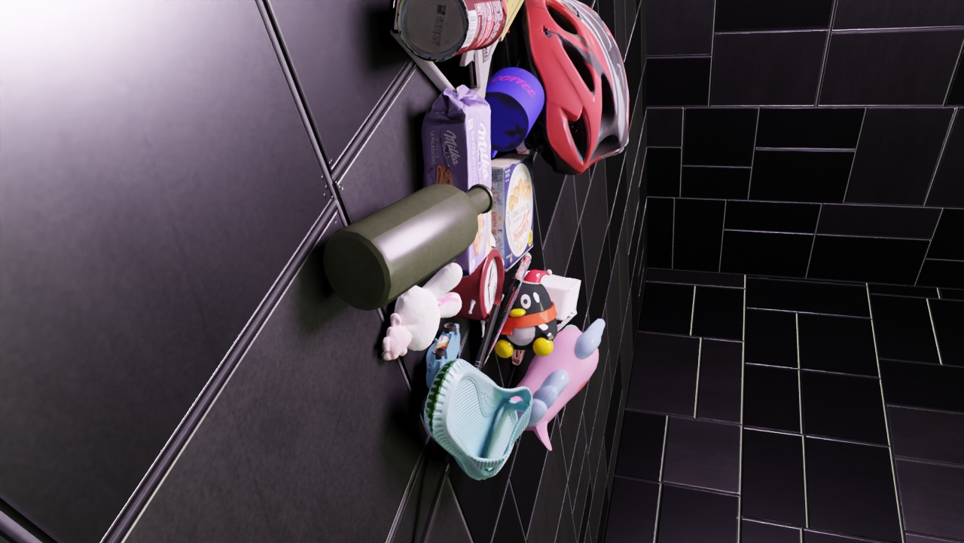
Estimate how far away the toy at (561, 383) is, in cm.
111.1
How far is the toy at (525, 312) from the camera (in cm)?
103.6
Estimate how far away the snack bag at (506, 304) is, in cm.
94.3
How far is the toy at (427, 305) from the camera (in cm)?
71.2
